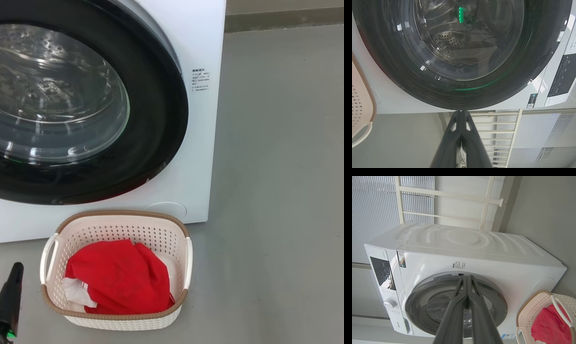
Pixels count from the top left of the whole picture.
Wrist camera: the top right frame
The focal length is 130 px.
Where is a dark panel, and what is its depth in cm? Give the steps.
Position in the image: (567, 71)
Endpoints: (556, 95), (575, 53)
Span in pixels = sqrt((575 - 556)^2 + (95 - 53)^2) = 46 px
True span: about 15.2 cm
Distance = focal length * true span / span in pixels = 130 * 15.2 / 46 = 43.0 cm
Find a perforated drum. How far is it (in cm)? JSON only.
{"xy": [450, 42], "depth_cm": 38.3}
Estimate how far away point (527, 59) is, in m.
0.34
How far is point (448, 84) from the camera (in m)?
0.40
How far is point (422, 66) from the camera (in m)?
0.40
